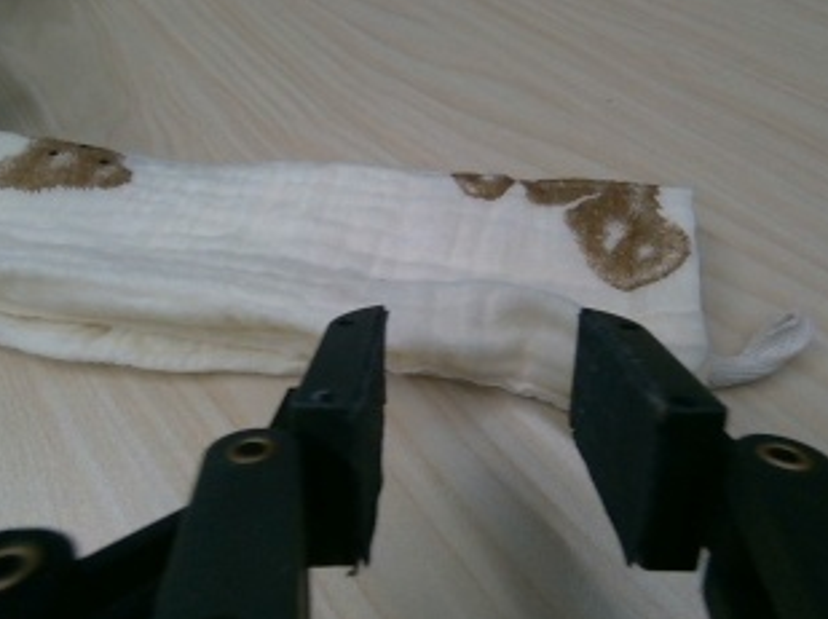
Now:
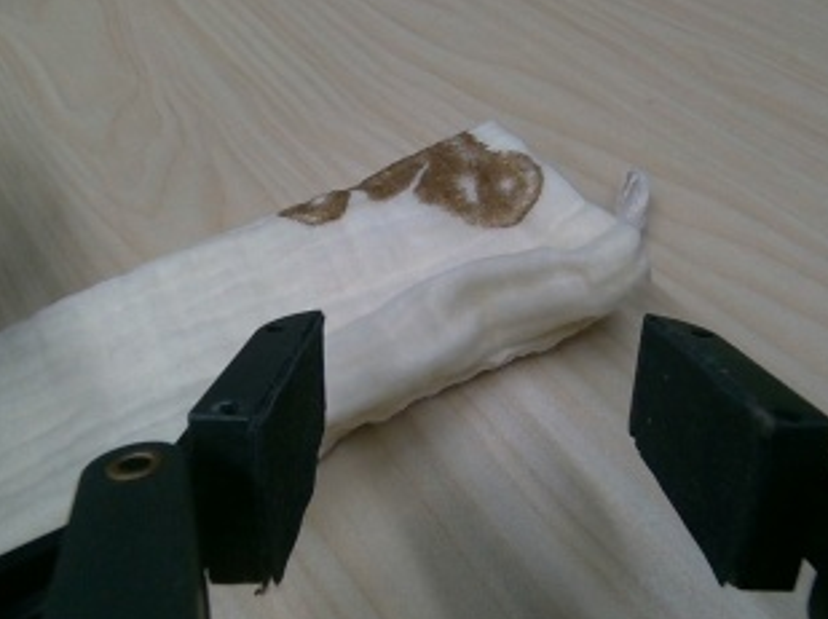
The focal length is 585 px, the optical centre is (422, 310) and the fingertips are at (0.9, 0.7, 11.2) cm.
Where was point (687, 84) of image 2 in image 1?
[644, 83]
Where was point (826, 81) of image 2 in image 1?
[775, 74]
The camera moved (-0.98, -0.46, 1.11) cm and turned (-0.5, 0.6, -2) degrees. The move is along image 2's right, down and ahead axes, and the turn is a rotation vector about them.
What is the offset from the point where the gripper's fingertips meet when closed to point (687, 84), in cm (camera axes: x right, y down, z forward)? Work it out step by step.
Match in image 1: (644, 83)
Lens distortion: small
Without the rotation = (644, 83) rotated by (0.5, -0.6, 2) degrees = (646, 86)
Disparity in x = 646 - 687 = -41 px
Pixels from centre = 646 - 422 = 224 px
Depth = (focal length * move right - pixels from centre * move ahead) / disparity = (585 * (-0.98) - 224 * 1.11) / (-41) = (-573.3 - 248.64) / (-41) = -821.94 / (-41) = 20.0 cm
Right of the camera = (x - centre x) * depth / focal length = (687 - 422) * 20.0 / 585 = 9.1 cm
Down from the camera = (y - centre y) * depth / focal length = (84 - 310) * 20.0 / 585 = -7.7 cm
Offset = (right, down, depth) - fingertips = (9.1, -7.7, 20.0) - (0.9, 0.7, 11.2) = (8.2, -8.4, 8.8) cm
Would closing now pinch that exact spot? no
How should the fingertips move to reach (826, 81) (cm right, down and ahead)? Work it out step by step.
Match in image 1: (775, 74)
Lens distortion: small
Without the rotation = (775, 74) rotated by (0.5, -0.6, 2) degrees = (776, 82)
Disparity in x = 776 - 826 = -50 px
Pixels from centre = 776 - 422 = 354 px
Depth = (focal length * move right - pixels from centre * move ahead) / disparity = (585 * (-0.98) - 354 * 1.11) / (-50) = (-573.3 - 392.94) / (-50) = -966.24 / (-50) = 19.3 cm
Right of the camera: about 13.5 cm
Down from the camera: about -7.6 cm
Offset = (right, down, depth) - fingertips = (13.5, -7.6, 19.3) - (0.9, 0.7, 11.2) = (12.6, -8.3, 8.1) cm
Would closing now pinch that exact spot? no
